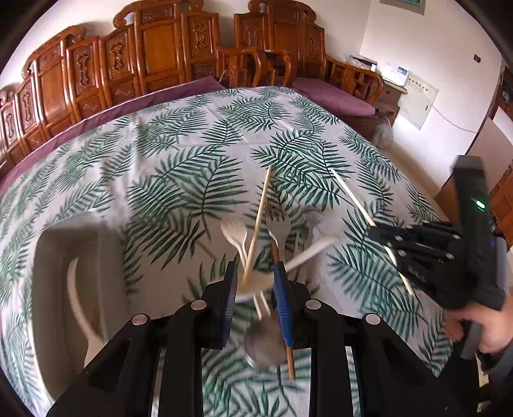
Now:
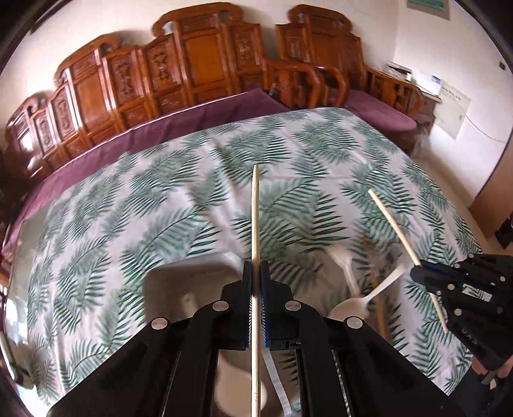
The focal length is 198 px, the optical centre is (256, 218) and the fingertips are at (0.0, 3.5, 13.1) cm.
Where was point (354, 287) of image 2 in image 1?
[242, 258]
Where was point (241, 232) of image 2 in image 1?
[131, 198]
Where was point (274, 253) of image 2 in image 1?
[157, 218]
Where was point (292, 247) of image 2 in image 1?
[176, 211]
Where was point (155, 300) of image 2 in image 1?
[46, 265]
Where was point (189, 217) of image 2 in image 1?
[95, 188]
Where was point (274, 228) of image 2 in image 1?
[163, 194]
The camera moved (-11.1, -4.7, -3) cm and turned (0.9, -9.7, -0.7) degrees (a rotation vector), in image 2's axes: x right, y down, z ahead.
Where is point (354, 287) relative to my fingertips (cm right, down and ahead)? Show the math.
In image 1: (242, 258)
Lens distortion: too large to triangulate
Estimated depth ≈ 23.3 cm
Right of the camera ≈ 13.3 cm
Down from the camera ≈ 9.3 cm
Offset = (right, down, depth) - fingertips = (13.3, 9.3, 23.3) - (0.0, 3.5, 13.1) = (13.3, 5.8, 10.2) cm
Between the fingers? no
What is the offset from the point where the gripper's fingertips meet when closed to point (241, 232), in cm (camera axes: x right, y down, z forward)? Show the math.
In image 1: (131, 198)
Lens distortion: too large to triangulate
Estimated depth ≈ 29.7 cm
Right of the camera = (x - centre x) × depth / focal length = (241 - 256) × 29.7 / 198 = -2.2 cm
Down from the camera = (y - centre y) × depth / focal length = (232 - 218) × 29.7 / 198 = 2.1 cm
Offset = (right, down, depth) - fingertips = (-2.2, 2.1, 29.7) - (0.0, 3.5, 13.1) = (-2.2, -1.4, 16.6) cm
Between the fingers? no
